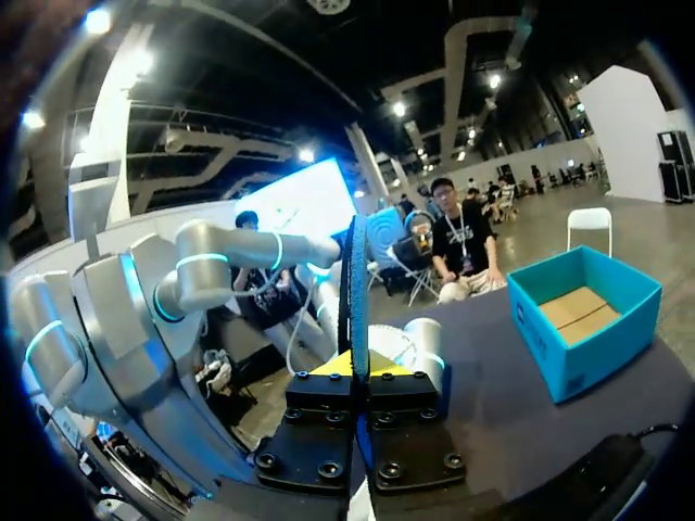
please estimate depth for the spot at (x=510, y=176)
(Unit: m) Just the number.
5.6
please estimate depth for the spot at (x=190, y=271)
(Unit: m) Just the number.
0.4
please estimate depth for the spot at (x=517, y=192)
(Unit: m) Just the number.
5.6
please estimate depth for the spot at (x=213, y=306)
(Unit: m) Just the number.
0.4
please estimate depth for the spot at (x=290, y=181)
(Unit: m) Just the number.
1.8
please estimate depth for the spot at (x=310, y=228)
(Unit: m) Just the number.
1.9
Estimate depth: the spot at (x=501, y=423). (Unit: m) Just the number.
0.3
